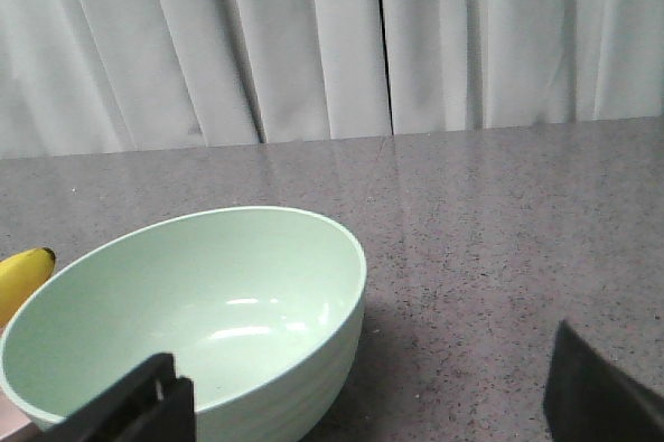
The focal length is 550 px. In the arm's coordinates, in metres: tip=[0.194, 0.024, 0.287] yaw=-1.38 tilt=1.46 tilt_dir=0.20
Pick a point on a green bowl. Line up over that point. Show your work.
Green bowl: at (200, 328)
Where the gripper would land: below the image
Gap right in the image ≈ -0.137 m
Gap up in the image ≈ 0.233 m
Image right, in the arm's axes = (cos(yaw), sin(yaw)) = (cos(-1.38), sin(-1.38)) = (0.190, -0.982)
Image up, in the arm's axes = (-sin(yaw), cos(yaw)) = (0.982, 0.190)
Move = gap right × image right + gap up × image up = -0.137 × (0.190, -0.982) + 0.233 × (0.982, 0.190) = (0.203, 0.179) m
Target = tip + move = (0.194, 0.024) + (0.203, 0.179) = (0.397, 0.203) m
Distance to move = √(0.203² + 0.179²) = 0.271 m
Already lined up (within 0.02 m)? 0.271 ≥ 0.02, so no
